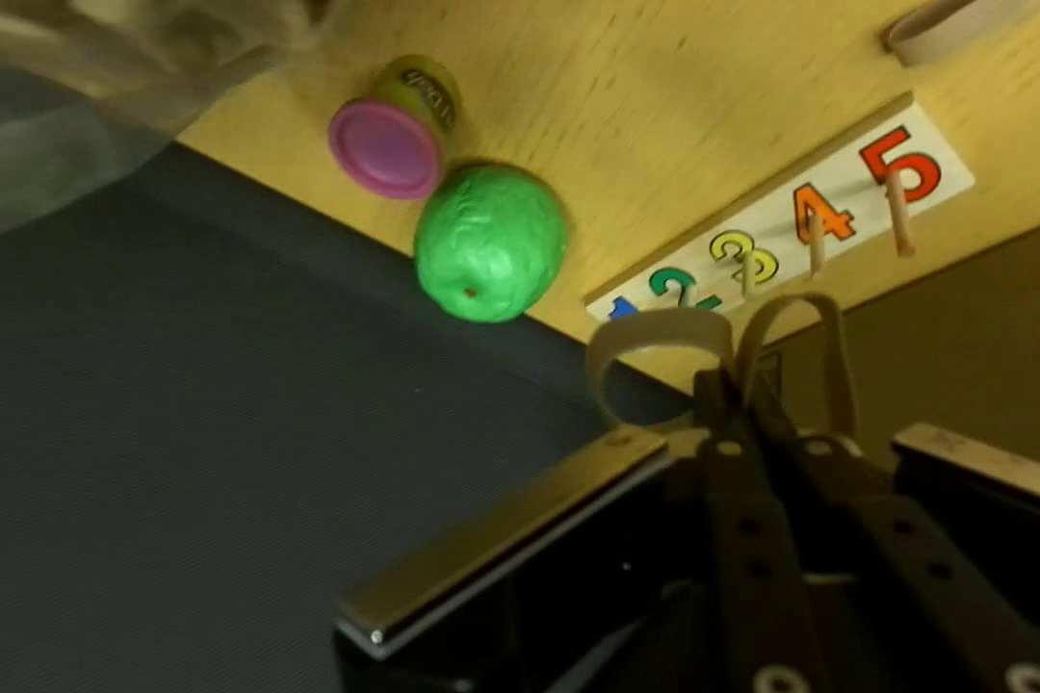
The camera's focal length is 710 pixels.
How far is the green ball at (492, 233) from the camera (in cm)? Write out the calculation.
True size ≈ 8.1 cm
Opposite edges: (464, 319), (514, 168)
Size in pixels = √((514 - 464)² + (319 - 168)²) = 159 px
Depth = focal length × true size / size in pixels = 710 × 8.1 / 159 = 36.2 cm
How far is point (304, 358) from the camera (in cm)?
43.4
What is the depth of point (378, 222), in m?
0.423
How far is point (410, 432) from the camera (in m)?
0.437
